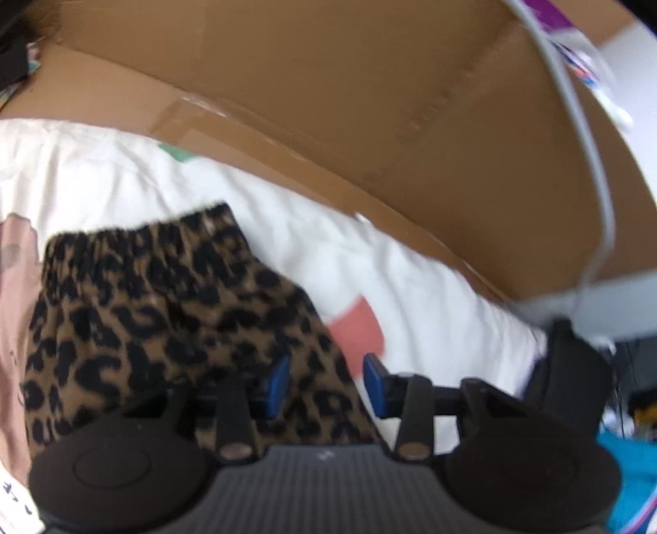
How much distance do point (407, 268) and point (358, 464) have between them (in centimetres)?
20.5

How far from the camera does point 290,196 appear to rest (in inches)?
9.06

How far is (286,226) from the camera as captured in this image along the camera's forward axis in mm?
221

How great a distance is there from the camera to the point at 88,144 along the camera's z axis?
0.188m

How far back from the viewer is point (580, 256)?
211mm

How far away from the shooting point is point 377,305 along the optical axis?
23.3 centimetres

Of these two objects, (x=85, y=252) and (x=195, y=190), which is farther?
(x=195, y=190)

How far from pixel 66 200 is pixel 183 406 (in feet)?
0.670

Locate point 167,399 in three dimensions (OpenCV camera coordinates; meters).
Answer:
(-0.048, 0.035, 0.081)

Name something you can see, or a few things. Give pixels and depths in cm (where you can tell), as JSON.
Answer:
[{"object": "white printed bedsheet", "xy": [390, 271], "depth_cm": 24.0}, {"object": "leopard-print garment", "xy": [164, 321]}]

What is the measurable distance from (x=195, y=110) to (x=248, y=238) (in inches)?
6.44

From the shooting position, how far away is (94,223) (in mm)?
172

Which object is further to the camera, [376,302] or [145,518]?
[376,302]

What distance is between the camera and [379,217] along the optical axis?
291mm

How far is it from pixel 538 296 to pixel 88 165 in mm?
448

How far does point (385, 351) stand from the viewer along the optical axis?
22.9 centimetres

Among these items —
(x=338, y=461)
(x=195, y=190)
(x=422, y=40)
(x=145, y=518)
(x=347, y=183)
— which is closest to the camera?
(x=145, y=518)

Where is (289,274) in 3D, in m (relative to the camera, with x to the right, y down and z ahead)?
(-0.025, -0.008, 0.215)
